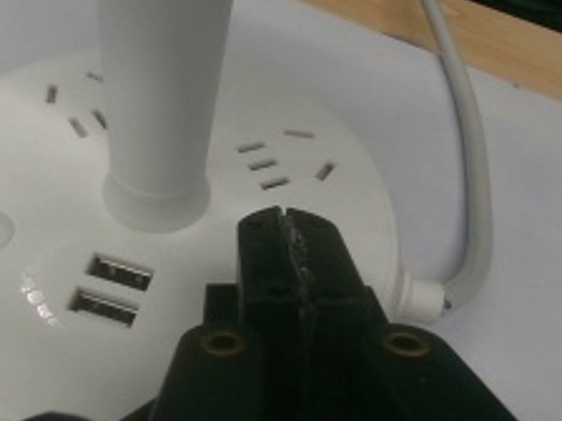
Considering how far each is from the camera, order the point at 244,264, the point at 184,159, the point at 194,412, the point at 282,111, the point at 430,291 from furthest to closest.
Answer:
the point at 282,111 → the point at 430,291 → the point at 184,159 → the point at 244,264 → the point at 194,412

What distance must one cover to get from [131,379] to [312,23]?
0.19m

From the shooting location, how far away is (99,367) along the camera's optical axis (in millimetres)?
97

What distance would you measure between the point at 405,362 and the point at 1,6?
208 mm

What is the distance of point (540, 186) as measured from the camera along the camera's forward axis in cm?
20.2

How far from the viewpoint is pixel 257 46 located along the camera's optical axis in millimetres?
222

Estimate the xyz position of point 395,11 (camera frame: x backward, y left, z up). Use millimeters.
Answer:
(-302, -60, 106)

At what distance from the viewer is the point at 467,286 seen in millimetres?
154

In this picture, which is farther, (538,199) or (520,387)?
(538,199)

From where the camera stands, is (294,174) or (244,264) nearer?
(244,264)

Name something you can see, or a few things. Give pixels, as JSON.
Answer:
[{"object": "white cord", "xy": [472, 144]}]

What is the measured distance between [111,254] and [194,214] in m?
0.02

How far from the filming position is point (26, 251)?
10.8 centimetres

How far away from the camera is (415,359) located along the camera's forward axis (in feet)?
0.23

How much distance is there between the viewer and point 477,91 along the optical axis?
23.1 centimetres

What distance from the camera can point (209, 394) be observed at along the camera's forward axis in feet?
0.20

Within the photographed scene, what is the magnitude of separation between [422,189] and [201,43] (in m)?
0.12

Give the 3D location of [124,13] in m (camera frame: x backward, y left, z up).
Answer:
(-0.083, 0.024, 0.030)
